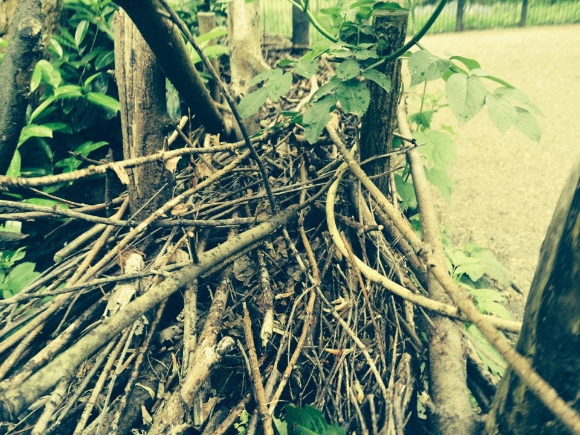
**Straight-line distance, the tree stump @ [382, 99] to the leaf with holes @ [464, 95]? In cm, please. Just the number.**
27.2

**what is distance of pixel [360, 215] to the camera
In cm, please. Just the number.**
113.3

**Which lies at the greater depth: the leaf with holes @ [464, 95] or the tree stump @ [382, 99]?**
tree stump

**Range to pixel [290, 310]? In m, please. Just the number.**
0.996

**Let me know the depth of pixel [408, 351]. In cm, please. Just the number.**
98.2

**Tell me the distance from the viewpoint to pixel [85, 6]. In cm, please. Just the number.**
141.9

